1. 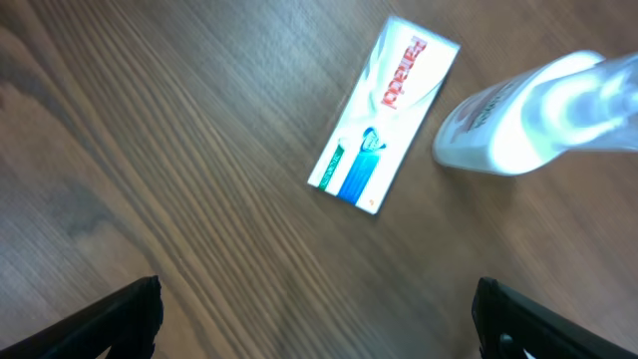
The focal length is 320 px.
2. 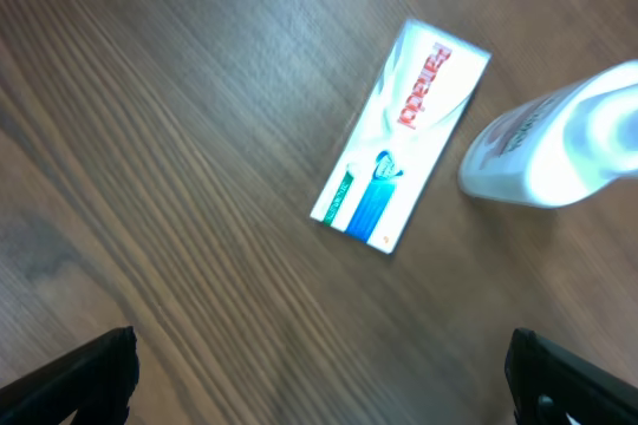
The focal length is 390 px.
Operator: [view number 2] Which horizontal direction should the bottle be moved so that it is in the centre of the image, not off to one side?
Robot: Left.
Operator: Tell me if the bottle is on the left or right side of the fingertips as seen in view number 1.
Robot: Right.
